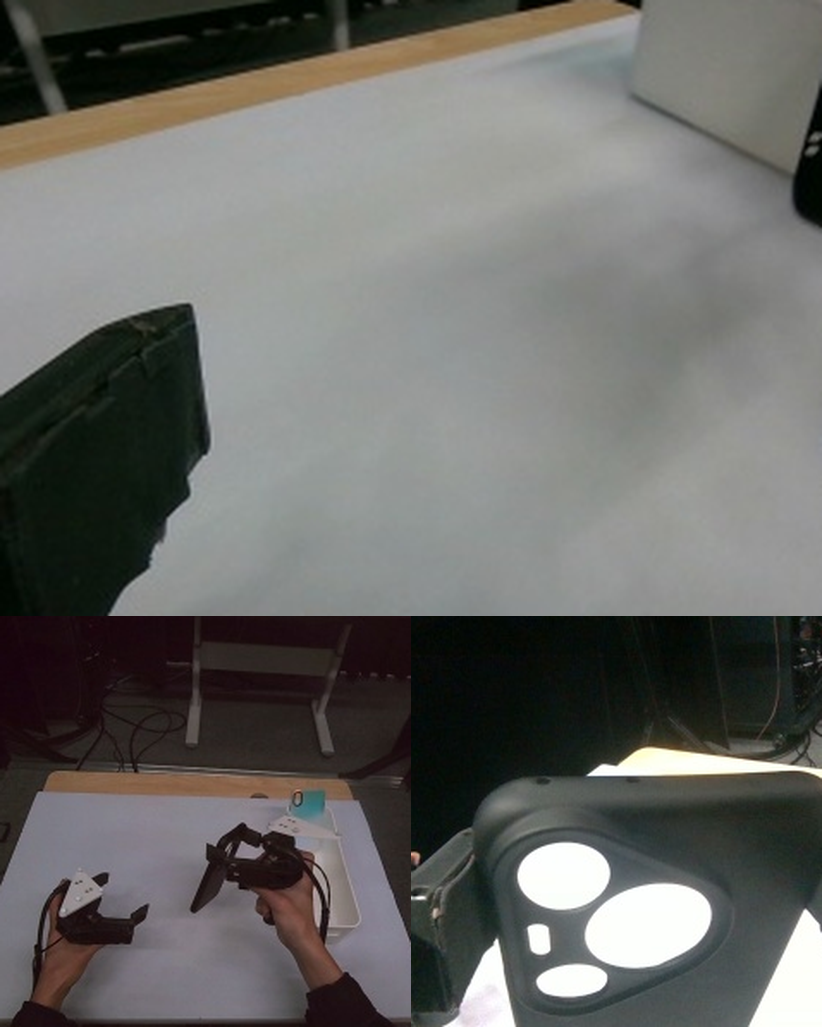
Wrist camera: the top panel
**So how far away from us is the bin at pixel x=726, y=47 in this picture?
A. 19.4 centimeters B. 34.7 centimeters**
B

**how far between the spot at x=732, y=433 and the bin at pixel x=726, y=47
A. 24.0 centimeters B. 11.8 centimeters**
A

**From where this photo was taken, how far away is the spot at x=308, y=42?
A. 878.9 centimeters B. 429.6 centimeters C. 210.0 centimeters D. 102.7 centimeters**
C

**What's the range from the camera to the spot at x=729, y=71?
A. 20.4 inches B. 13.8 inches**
B

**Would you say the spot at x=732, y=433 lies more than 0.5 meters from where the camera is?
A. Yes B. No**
B

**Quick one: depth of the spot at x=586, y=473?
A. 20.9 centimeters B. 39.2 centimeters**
A

